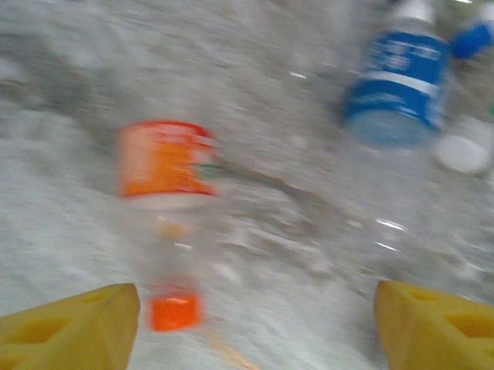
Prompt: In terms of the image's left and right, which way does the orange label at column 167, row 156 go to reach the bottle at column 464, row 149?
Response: Right.

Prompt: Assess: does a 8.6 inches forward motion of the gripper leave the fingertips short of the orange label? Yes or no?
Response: No.

